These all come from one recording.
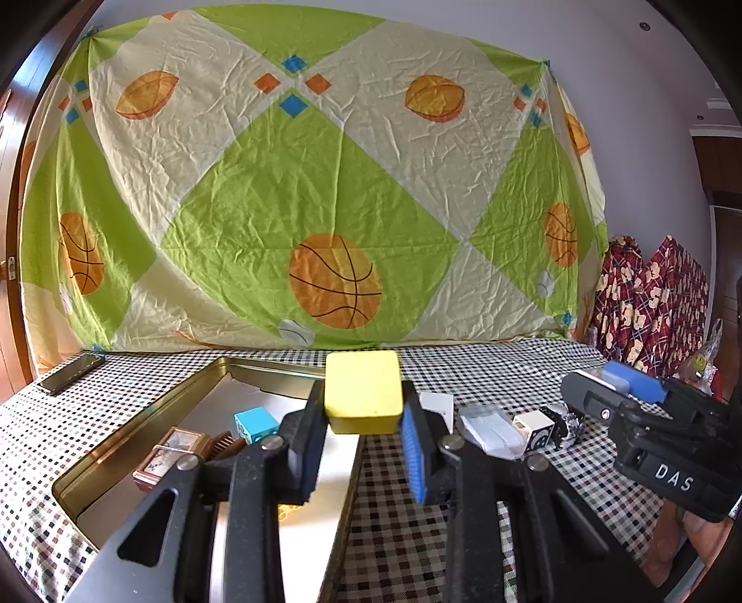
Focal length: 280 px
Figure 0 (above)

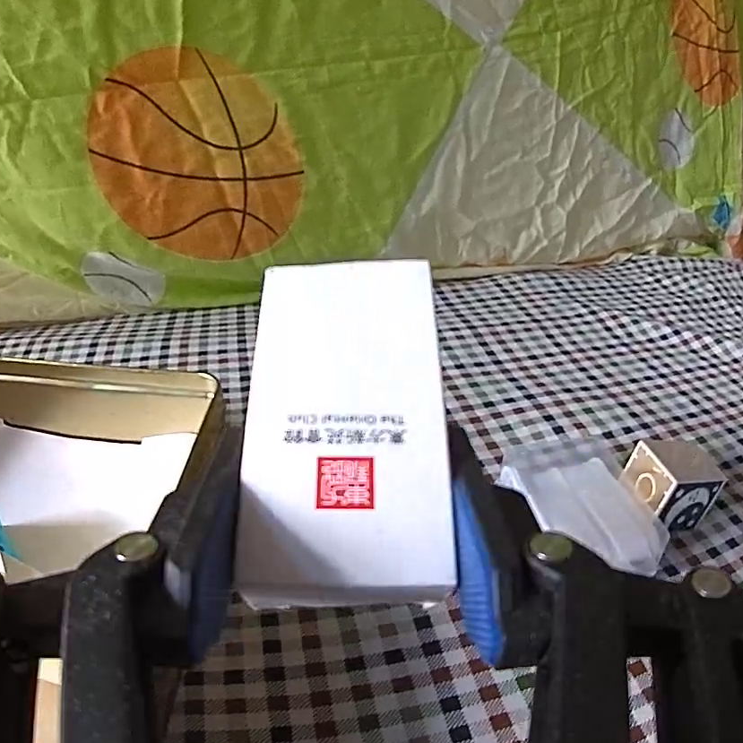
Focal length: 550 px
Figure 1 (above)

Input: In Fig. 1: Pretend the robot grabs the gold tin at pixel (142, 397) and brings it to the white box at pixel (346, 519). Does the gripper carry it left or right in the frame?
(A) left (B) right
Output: B
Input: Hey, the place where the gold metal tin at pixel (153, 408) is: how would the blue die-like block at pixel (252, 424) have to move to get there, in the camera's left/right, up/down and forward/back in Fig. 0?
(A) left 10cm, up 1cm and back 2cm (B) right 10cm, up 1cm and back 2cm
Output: A
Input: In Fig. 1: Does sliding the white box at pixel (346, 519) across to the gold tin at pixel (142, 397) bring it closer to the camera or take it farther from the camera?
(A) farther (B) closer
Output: A
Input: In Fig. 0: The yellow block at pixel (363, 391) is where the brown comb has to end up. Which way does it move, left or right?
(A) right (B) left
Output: A
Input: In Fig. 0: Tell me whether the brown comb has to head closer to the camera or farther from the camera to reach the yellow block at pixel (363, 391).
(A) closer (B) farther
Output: A
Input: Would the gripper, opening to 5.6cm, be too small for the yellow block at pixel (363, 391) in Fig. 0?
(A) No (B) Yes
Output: A
